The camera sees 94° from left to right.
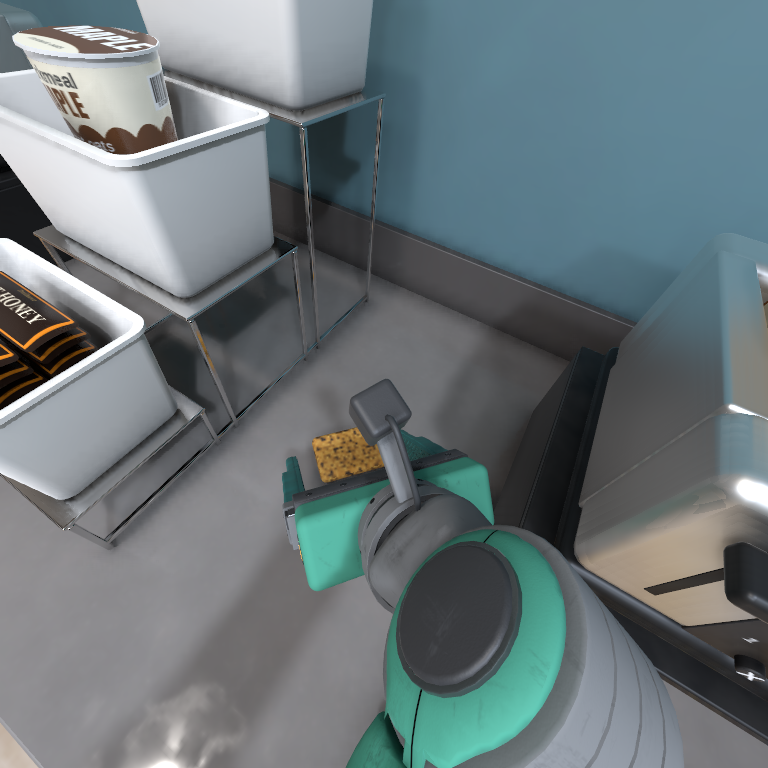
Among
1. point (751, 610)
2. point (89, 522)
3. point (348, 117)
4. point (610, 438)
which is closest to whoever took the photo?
point (751, 610)

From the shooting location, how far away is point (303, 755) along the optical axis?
284 millimetres

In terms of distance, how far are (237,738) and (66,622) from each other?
184 mm

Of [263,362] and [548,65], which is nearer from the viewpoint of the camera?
[548,65]

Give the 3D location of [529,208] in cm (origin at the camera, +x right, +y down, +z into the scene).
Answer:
(19.7, -23.8, 48.5)

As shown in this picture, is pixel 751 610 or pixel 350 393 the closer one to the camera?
pixel 751 610

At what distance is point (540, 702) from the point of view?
85mm

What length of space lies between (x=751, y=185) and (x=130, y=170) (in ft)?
1.835

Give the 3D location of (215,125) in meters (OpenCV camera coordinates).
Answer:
(-0.155, -0.238, 0.330)

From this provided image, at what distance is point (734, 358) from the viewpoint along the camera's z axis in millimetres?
176

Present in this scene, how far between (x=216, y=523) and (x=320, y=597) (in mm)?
135

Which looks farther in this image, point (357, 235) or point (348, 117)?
point (357, 235)

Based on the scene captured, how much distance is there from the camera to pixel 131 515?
0.366 metres

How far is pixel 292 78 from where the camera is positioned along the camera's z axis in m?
0.313

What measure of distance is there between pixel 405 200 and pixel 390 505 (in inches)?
20.52

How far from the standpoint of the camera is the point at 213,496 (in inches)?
15.78

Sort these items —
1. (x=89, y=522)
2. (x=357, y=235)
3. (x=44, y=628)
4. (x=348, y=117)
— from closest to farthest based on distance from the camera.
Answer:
(x=44, y=628), (x=89, y=522), (x=348, y=117), (x=357, y=235)

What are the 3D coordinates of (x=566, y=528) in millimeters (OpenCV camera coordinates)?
(128, 102, 252)

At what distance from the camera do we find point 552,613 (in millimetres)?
97

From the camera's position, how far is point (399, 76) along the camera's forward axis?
1.519 ft

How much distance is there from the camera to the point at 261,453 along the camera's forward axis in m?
0.438

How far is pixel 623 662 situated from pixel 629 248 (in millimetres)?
500

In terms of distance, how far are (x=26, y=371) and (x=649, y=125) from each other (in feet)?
2.021
